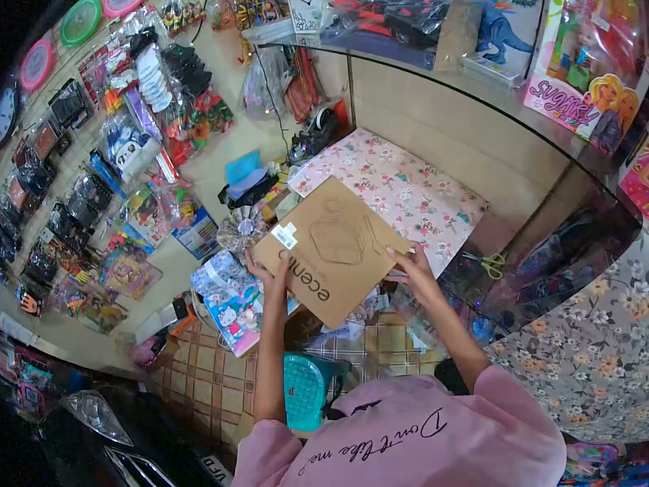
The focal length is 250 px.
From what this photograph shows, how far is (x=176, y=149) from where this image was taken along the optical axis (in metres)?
0.87

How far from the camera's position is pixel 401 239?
45.0 cm

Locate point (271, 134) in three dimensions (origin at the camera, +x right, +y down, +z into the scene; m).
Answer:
(-0.316, -0.610, 1.297)

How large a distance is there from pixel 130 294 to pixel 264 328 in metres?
1.45

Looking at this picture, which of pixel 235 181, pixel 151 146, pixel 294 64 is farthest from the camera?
pixel 235 181

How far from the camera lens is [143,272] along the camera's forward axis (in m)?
1.24

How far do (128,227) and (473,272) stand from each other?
5.179 ft

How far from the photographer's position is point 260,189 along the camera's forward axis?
4.334ft

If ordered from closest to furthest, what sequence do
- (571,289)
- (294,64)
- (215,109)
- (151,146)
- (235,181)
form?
(571,289) < (294,64) < (151,146) < (215,109) < (235,181)

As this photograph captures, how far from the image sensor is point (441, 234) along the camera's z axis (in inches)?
22.30

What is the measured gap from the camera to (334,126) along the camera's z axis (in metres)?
0.78

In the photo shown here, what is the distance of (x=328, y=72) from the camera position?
0.71m

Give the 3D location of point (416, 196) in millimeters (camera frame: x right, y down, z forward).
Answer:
(245, -127, 632)

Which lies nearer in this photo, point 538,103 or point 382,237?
point 538,103

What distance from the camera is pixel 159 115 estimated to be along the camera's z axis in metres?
0.76

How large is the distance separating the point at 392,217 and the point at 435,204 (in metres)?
0.13

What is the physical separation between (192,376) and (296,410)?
1018 mm

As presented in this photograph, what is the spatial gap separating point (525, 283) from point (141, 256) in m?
1.70

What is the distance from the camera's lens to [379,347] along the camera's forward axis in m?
1.36

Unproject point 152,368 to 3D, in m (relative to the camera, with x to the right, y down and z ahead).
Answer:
(-1.279, 0.886, 1.311)

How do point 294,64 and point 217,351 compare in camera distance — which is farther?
point 217,351

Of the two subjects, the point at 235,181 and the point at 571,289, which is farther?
the point at 235,181

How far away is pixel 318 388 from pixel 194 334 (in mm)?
1134
